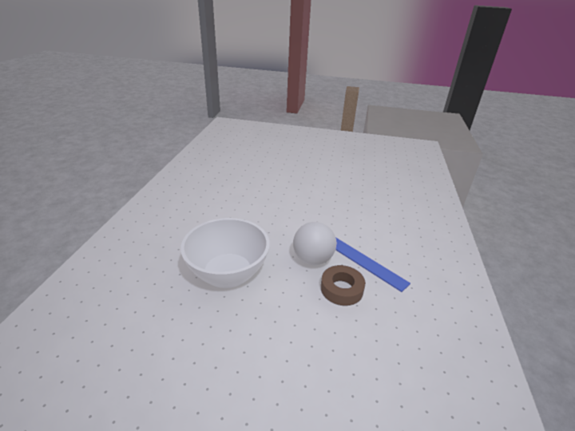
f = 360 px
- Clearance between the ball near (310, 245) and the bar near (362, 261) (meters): 0.021
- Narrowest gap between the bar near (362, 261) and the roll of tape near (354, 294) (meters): 0.029
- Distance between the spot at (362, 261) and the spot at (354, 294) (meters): 0.091
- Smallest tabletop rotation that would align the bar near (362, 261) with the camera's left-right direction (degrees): 46
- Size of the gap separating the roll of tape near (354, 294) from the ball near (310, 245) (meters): 0.011
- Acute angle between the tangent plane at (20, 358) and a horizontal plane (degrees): 0
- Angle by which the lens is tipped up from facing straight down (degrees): 55
